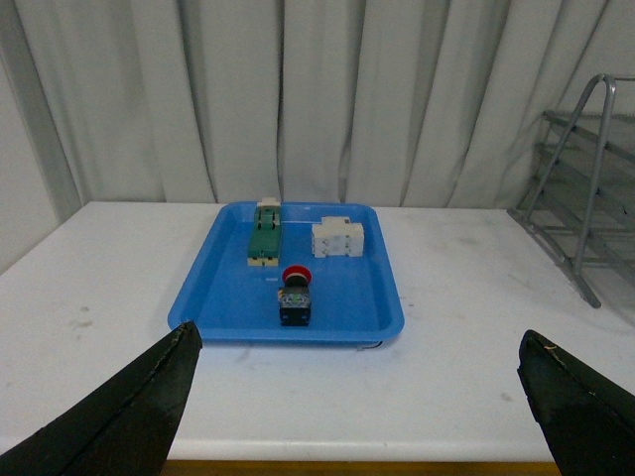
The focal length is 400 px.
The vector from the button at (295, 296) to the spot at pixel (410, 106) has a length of thirty-eight centimetres.
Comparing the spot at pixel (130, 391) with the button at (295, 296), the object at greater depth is the button at (295, 296).
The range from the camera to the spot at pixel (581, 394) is eight centimetres.
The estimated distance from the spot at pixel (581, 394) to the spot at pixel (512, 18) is sixty-four centimetres.
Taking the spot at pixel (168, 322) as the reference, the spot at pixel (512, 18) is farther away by thirteen centimetres.
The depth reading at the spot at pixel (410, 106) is sixty-four centimetres.
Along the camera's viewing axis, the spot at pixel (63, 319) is forty-seven centimetres out.
